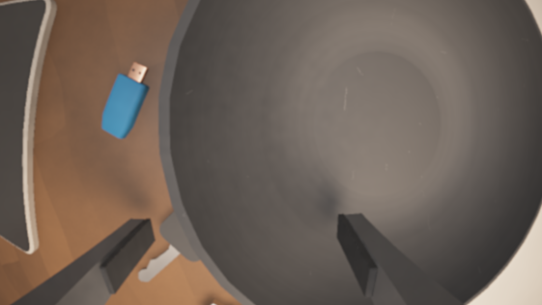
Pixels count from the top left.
Q1. distance from camera to the key near (x=175, y=248)? Measure in inches.
A1. Depth: 4.4 inches.

Q2. distance from camera to the bowl near (x=354, y=136)? Measure in inches.
A2. Depth: 4.1 inches.

Q3. distance from camera to the phone near (x=9, y=116)? Measure in inches.
A3. Depth: 3.6 inches.

Q4. distance from camera to the plug near (x=126, y=102)? Measure in inches.
A4. Depth: 3.7 inches.

Q5. distance from camera to the spot at pixel (x=59, y=60)? Measure in inches.
A5. Depth: 3.8 inches.

Q6. distance from camera to the spot at pixel (x=110, y=220)? Measure in inches.
A6. Depth: 4.4 inches.

